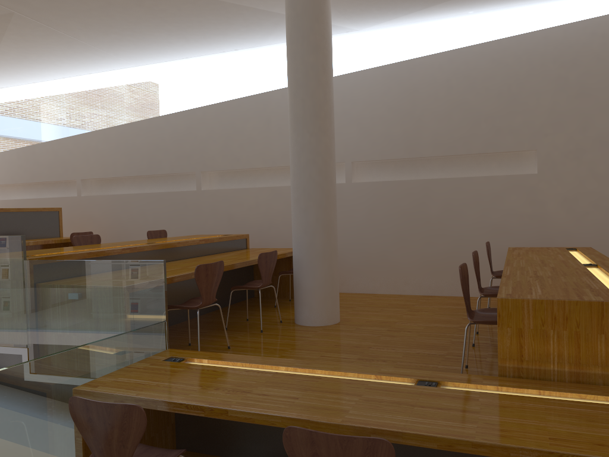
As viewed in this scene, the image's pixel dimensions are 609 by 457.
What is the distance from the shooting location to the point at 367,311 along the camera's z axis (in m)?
5.41

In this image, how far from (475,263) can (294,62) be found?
2368 millimetres

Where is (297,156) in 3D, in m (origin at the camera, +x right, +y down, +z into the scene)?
(-0.06, -0.66, 4.79)

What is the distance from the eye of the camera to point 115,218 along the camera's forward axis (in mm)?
7986

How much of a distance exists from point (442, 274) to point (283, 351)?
114 inches

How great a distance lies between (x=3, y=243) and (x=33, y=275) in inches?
13.1

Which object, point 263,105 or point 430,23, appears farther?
point 263,105

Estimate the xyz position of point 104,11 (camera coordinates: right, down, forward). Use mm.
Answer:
(-2244, -2438, 5930)

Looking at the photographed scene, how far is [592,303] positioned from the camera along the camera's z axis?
93.7 inches

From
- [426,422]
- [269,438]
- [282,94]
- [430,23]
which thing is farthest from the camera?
[282,94]

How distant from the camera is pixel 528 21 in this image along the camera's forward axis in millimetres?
5853

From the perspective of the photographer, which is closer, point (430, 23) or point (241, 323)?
point (241, 323)

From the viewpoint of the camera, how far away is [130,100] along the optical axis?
794 cm

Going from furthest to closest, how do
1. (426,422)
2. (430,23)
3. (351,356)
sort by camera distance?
(430,23), (351,356), (426,422)

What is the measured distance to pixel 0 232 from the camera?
652cm

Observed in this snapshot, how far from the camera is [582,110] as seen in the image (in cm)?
559

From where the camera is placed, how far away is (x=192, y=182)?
7.70 m

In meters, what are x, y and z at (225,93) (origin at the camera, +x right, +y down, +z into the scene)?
(-1.10, -1.87, 7.33)

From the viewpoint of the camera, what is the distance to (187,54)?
7.25 meters

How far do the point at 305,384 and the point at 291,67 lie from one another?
3.19 metres

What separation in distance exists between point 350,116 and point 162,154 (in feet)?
9.39

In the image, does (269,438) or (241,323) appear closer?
(269,438)

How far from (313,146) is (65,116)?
5478mm
